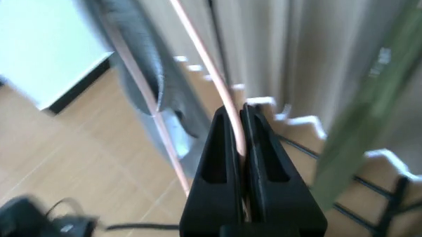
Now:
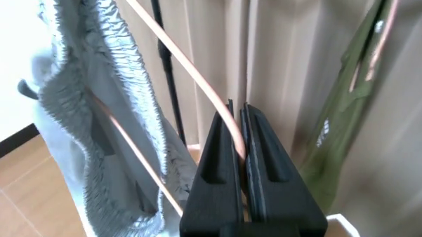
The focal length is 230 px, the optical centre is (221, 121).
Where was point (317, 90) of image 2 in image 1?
[380, 11]
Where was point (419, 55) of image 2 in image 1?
out of view
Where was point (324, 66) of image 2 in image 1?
out of view
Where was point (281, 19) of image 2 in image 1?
out of view
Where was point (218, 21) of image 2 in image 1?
out of view
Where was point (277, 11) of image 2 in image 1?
out of view
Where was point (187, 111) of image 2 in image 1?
[231, 46]
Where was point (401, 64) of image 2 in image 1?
out of view
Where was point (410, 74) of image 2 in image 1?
out of view
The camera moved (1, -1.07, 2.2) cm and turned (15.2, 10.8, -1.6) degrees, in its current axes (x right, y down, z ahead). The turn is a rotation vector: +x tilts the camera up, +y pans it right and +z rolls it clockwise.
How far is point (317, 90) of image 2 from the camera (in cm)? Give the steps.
In image 1: (380, 11)
Lens distortion: small
Corrected for the turn = (380, 11) rotated by (-15.2, -10.8, 1.6) degrees = (315, 89)
Parallax in x = 315 - 317 = -2 px, too small to triangulate
Depth ≈ 69.7 cm
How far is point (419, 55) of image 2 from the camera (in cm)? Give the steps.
In image 1: out of view, so can't triangulate
Depth ≈ 51.8 cm
